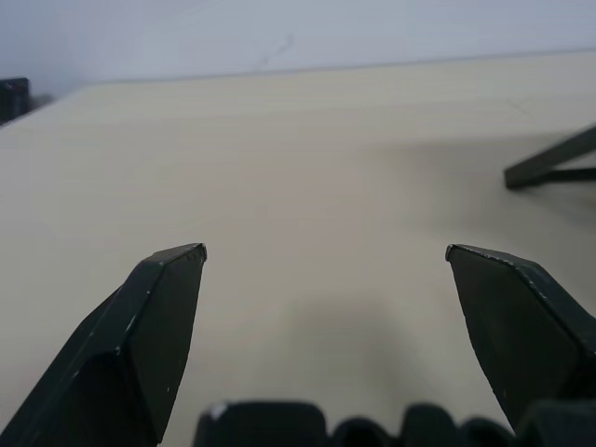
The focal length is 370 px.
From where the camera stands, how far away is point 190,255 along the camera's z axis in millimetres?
89

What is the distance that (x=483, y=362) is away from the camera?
83 millimetres

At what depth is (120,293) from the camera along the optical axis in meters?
0.067

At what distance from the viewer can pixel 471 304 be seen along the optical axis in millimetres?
90

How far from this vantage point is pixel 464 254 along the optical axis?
0.313 ft

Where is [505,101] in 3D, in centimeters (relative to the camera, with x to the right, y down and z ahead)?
(19.7, -11.7, 34.5)

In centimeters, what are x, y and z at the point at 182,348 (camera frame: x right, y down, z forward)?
(-2.6, 2.8, 8.2)

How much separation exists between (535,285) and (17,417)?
3.49 inches

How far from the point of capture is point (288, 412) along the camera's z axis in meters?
0.054

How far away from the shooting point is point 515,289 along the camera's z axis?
7.3 centimetres

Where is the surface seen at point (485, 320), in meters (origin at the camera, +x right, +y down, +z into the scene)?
(0.043, 0.022, 0.083)

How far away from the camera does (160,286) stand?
70 millimetres

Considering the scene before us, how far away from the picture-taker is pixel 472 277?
0.298 feet
